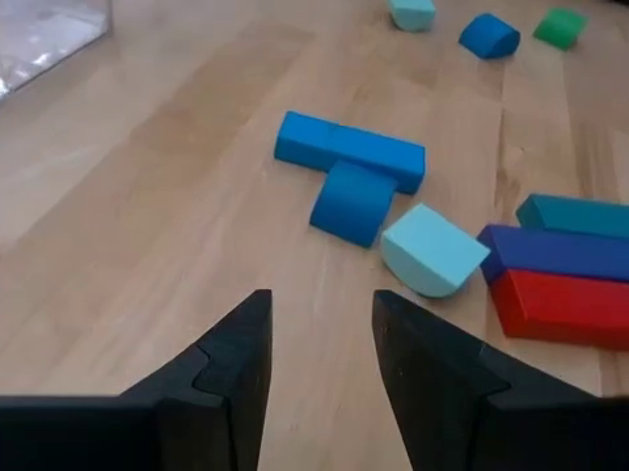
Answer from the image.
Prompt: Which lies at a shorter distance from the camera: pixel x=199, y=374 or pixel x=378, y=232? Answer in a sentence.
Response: Pretty sure it's pixel x=199, y=374.

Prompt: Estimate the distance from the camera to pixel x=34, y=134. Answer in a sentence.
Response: The depth is 19.7 cm.

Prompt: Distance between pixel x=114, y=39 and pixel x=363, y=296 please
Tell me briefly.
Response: Roughly 22.7 cm.

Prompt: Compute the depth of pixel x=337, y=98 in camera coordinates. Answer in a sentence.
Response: The depth is 26.5 cm.

